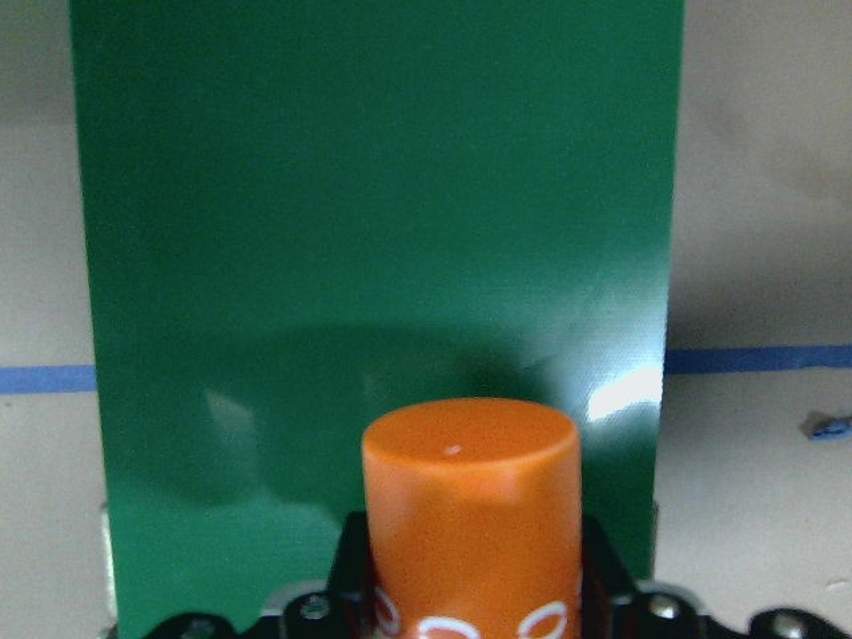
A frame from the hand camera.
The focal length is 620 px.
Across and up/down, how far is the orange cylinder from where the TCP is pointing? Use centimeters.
left 0.4 cm, then up 3.3 cm
